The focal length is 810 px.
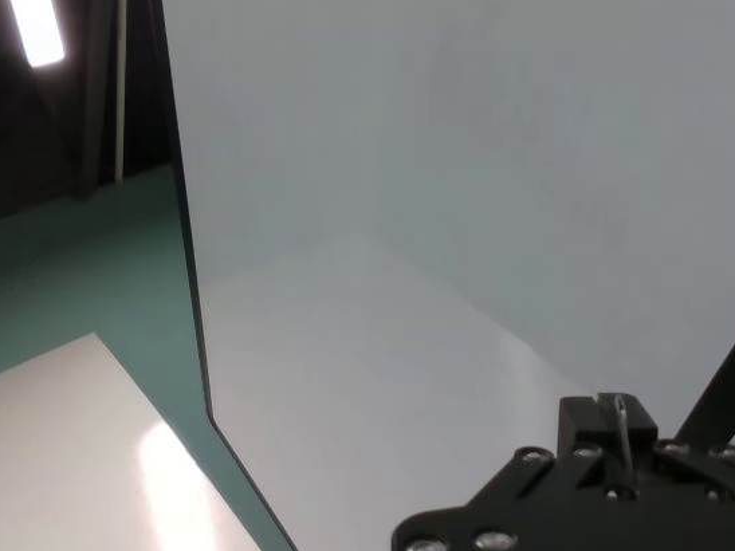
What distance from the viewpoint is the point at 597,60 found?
0.254m

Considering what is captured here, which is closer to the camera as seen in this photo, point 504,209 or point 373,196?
point 504,209

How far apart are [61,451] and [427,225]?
1.180m

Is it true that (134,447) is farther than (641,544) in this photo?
Yes

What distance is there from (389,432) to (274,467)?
0.936 ft

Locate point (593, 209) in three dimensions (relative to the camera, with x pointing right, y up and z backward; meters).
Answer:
(0.078, 0.023, -0.279)

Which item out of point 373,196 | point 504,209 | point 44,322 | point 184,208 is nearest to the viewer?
point 504,209

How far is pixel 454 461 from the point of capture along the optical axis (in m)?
0.437

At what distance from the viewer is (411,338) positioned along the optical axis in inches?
16.76

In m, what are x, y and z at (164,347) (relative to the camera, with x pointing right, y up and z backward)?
(-0.406, -0.145, -1.641)

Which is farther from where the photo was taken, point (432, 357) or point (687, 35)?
point (432, 357)

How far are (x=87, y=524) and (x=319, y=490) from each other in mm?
747

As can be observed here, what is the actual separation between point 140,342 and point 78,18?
2.442 ft

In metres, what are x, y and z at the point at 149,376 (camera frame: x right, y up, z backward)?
(-0.419, -0.194, -1.583)

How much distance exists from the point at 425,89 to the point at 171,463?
3.713 ft

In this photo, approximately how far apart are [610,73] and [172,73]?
1.321 ft

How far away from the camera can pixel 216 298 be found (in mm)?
705

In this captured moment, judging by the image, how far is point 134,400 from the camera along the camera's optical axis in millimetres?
1465

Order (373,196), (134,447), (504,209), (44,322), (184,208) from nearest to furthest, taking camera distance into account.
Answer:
(504,209) < (373,196) < (184,208) < (134,447) < (44,322)

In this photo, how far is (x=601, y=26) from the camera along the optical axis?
0.248m

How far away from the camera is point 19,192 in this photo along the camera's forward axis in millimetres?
1996

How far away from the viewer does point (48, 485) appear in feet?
4.328

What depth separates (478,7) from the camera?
11.45 inches
